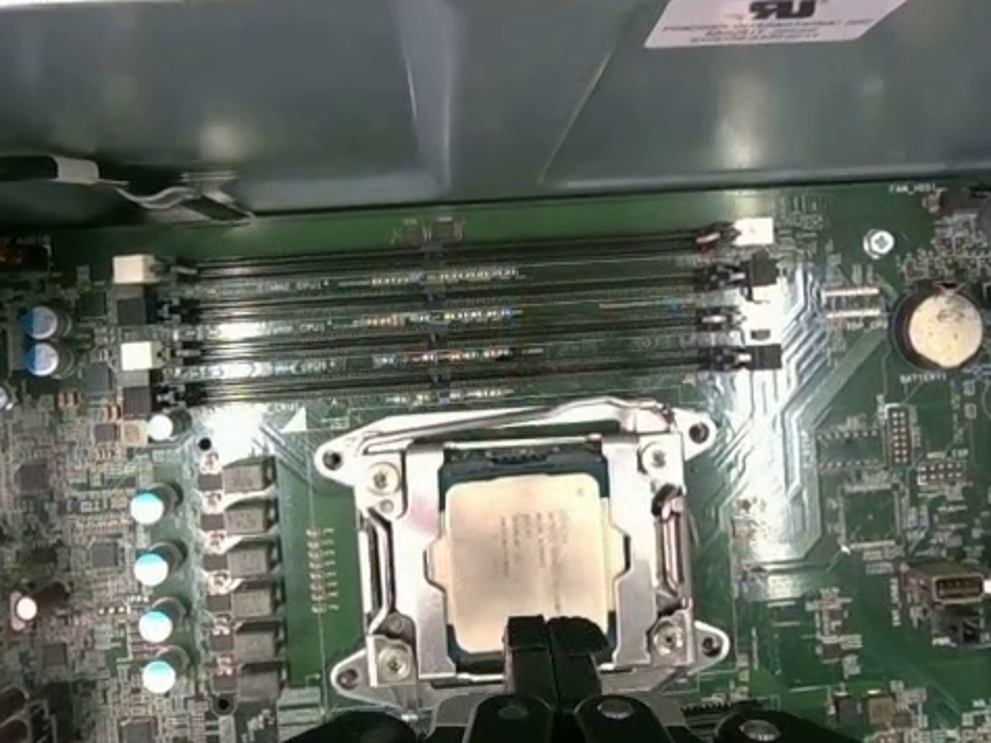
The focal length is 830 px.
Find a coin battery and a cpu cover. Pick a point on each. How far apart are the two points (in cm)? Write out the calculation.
Coin battery: at (937, 327), depth ≈ 21.3 cm
Cpu cover: at (531, 548), depth ≈ 20.4 cm
Difference across the image ≈ 11.9 cm
Depth difference = 21.3 - 20.4 = 0.9 cm
Total distance = sqrt(difference across the image^2 + depth difference^2) = sqrt(11.9^2 + 0.9^2) = 11.9 cm
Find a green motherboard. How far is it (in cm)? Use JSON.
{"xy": [835, 519], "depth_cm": 21.7}
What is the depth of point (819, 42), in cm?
11.5
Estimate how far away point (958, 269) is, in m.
0.220
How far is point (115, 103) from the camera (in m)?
0.133
